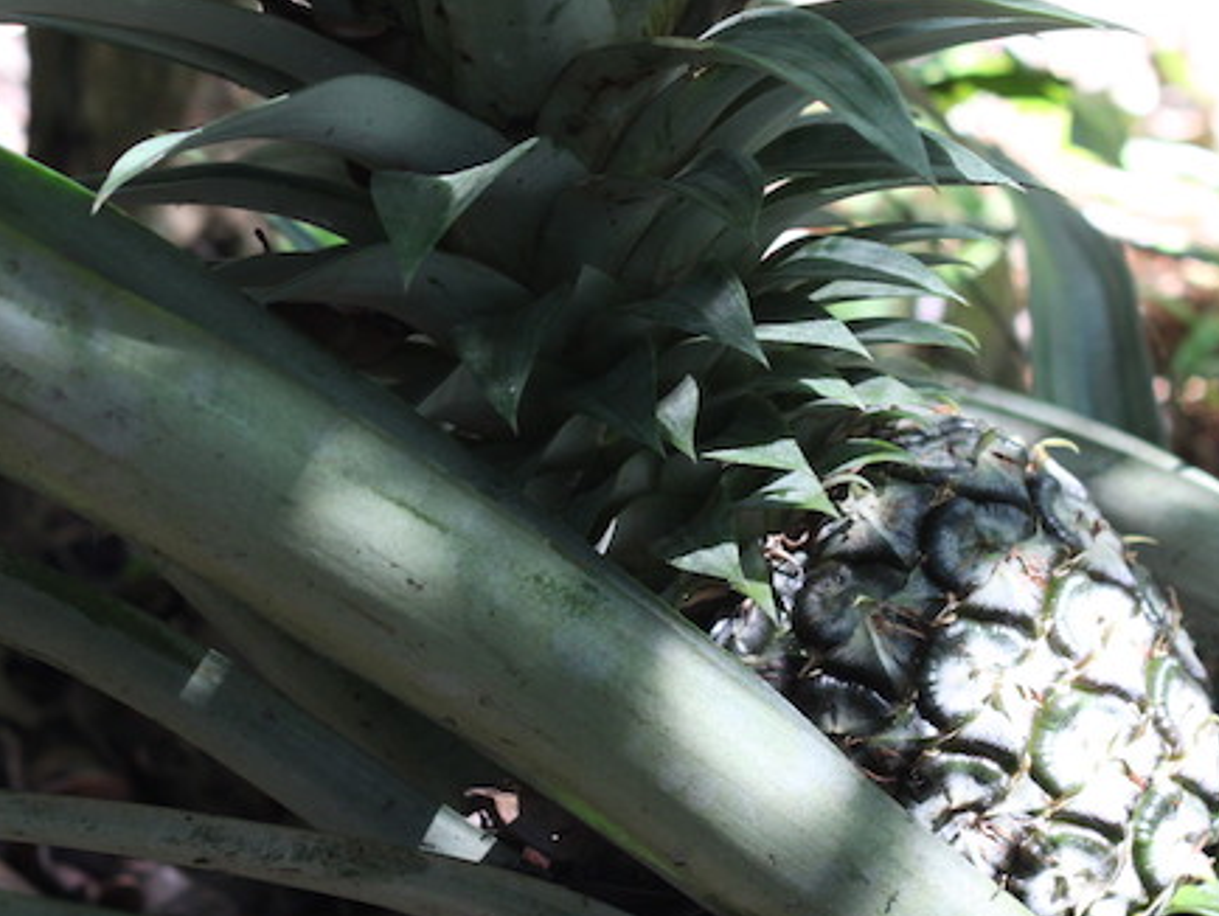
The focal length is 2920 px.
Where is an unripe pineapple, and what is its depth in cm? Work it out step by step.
Pixel: (1001, 675)
Edge pixels: (846, 501), (1186, 878)
Apparent span = sqrt((1186 - 846)^2 + (878 - 501)^2) = 508 px
Physical span: about 10.6 cm
Depth = focal length * physical span / apparent span = 2920 * 10.6 / 508 = 60.9 cm
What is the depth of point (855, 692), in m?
0.607
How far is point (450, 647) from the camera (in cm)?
54.2
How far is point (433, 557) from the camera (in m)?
0.539
